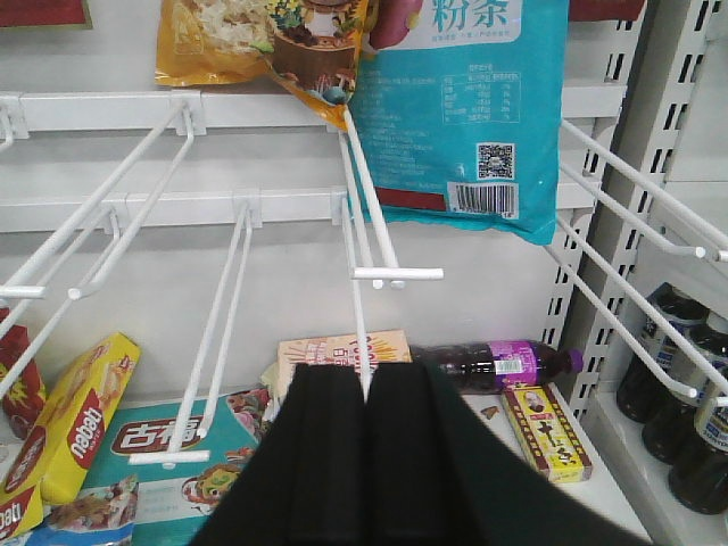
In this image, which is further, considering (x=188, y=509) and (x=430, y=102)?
(x=188, y=509)

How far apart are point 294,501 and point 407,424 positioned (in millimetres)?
26

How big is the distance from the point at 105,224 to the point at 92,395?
17.0cm

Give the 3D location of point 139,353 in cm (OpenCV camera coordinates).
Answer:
(-25.6, 11.2, 64.1)

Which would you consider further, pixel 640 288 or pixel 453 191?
pixel 640 288

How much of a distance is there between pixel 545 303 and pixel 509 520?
2.175 feet

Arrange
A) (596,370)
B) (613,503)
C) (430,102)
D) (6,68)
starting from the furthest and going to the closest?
1. (596,370)
2. (613,503)
3. (6,68)
4. (430,102)

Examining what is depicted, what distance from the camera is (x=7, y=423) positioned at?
617mm

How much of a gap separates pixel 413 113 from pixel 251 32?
0.441ft

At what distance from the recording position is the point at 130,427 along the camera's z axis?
0.576m

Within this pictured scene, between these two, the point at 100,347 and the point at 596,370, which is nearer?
the point at 100,347

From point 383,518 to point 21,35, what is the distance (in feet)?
1.735

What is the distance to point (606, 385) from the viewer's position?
2.473 feet

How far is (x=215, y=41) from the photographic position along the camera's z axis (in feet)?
1.406

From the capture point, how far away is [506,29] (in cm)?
38.6

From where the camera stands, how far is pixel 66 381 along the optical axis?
1.995 ft

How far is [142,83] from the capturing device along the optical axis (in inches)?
19.39

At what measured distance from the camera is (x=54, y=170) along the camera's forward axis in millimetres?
523

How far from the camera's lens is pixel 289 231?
1.950ft

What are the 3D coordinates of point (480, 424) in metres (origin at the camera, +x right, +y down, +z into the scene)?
(0.018, 0.026, 0.087)

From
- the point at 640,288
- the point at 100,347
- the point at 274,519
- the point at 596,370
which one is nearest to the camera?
the point at 274,519

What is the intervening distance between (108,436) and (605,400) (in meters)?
0.604

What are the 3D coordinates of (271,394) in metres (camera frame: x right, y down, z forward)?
(-0.107, 0.162, 0.649)
